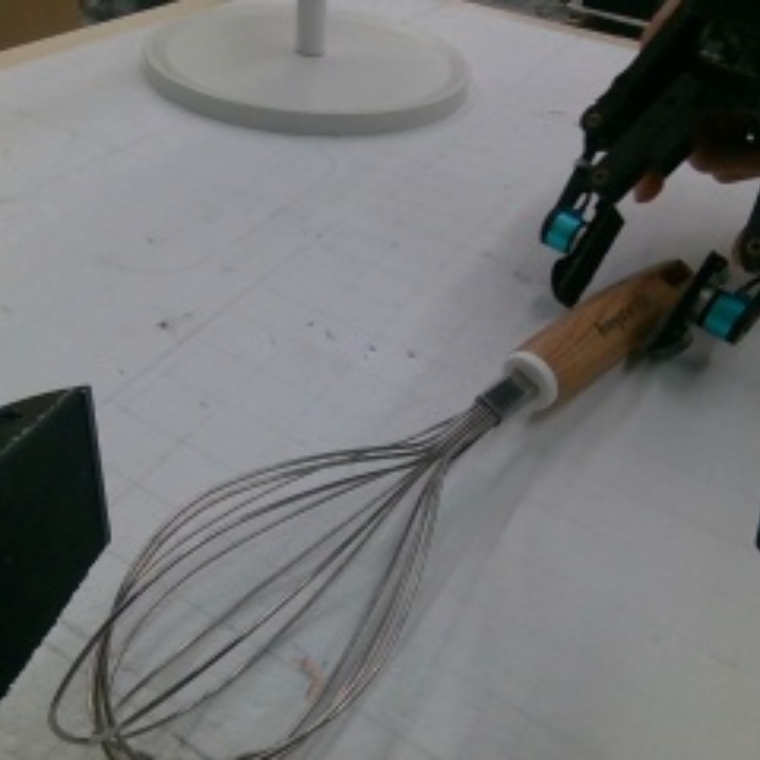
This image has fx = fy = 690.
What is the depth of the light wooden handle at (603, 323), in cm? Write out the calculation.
Actual size ≈ 2.4 cm
Edges: (586, 298), (626, 355)
Size in pixels = √((626 - 586)² + (355 - 298)²) = 70 px
Depth = focal length × actual size / size in pixels = 690 × 2.4 / 70 = 23.7 cm
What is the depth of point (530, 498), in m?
0.204
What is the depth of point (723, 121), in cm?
27.5
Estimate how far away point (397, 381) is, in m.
0.238
